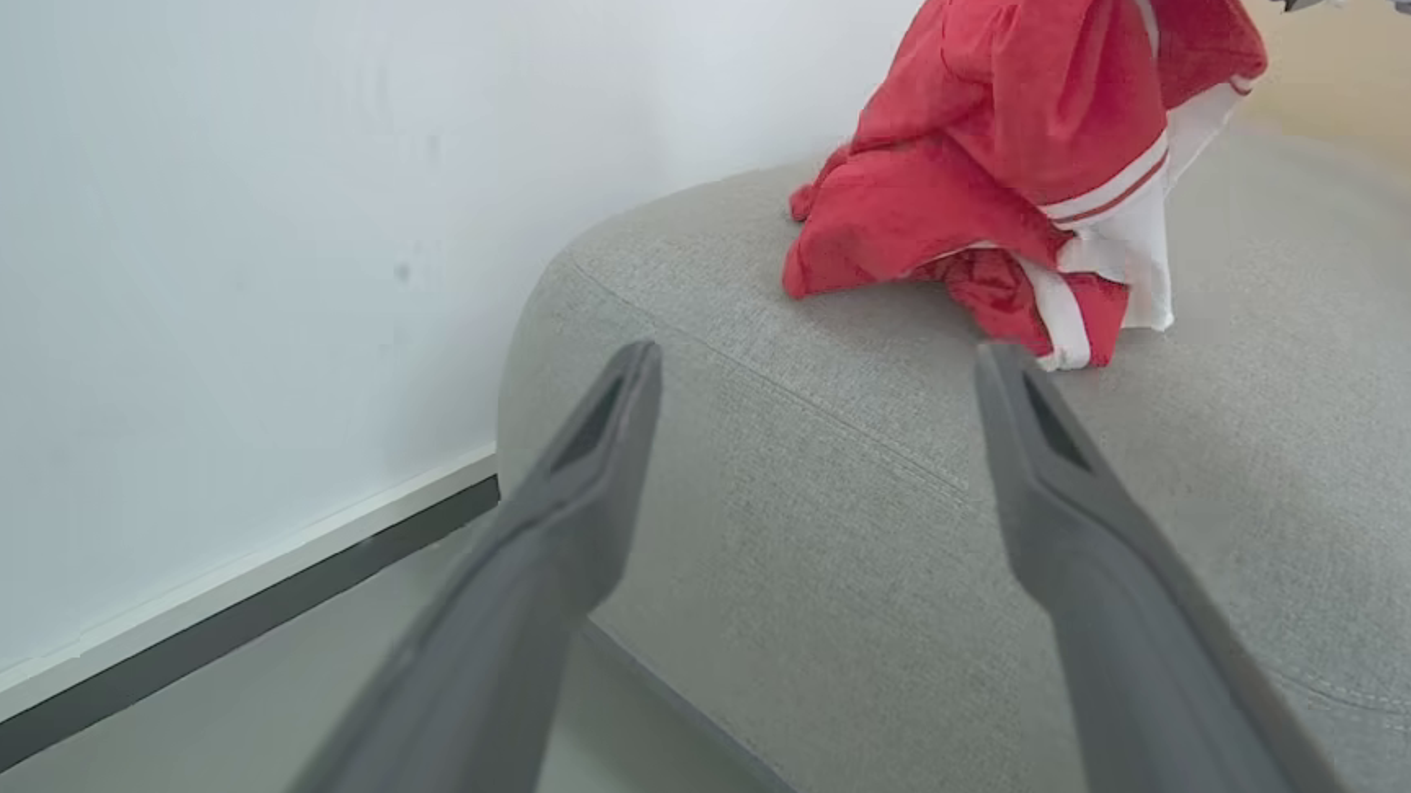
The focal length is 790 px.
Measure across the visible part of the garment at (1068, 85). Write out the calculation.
Real size ≈ 15.9 cm
Edge pixels: (911, 27), (1211, 138)
Apparent size = √((1211 - 911)² + (138 - 27)²) = 320 px
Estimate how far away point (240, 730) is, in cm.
49.2
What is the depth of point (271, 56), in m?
0.42
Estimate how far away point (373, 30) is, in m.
0.46
